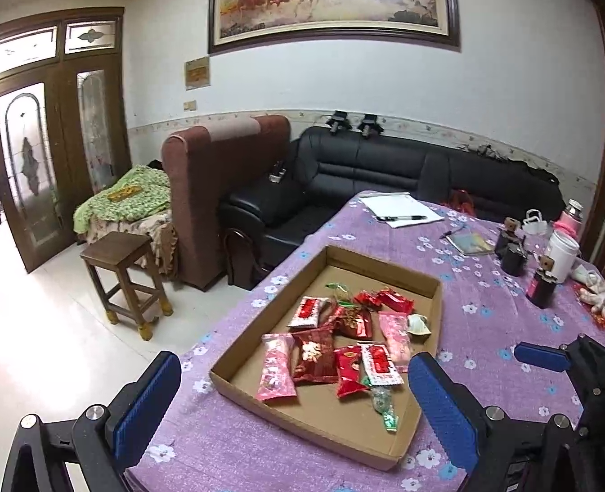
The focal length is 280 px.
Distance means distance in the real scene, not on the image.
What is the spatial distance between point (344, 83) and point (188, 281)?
1.640m

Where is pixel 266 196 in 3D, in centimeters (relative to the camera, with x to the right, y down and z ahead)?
(-19.3, -26.9, 147.2)

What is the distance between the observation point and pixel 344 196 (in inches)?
62.89

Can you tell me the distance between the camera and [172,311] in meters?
1.390

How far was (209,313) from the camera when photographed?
141.3 cm

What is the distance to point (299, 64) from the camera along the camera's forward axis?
1676mm

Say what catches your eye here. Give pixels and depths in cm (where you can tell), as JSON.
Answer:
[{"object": "small booklet", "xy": [472, 243], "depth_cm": 57.6}, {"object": "green candy", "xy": [384, 408], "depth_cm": 23.7}, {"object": "wooden stool", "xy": [128, 277], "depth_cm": 107.2}, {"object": "shallow cardboard tray", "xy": [249, 344], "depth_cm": 30.5}, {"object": "white cup", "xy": [561, 255]}, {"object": "pen", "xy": [401, 214], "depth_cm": 69.4}]

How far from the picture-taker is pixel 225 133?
4.325 ft

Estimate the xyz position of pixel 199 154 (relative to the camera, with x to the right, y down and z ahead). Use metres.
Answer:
(-0.482, -0.447, 1.207)

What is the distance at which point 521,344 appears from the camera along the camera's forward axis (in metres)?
0.173

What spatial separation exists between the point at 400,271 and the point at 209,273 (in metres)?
1.328

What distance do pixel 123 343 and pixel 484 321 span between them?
1.536m

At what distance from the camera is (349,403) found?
252 mm

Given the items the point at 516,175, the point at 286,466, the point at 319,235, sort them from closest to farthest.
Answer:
the point at 286,466 < the point at 319,235 < the point at 516,175

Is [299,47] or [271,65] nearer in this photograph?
[299,47]

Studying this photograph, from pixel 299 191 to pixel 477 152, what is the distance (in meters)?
1.178

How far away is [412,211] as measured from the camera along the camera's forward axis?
28.22 inches
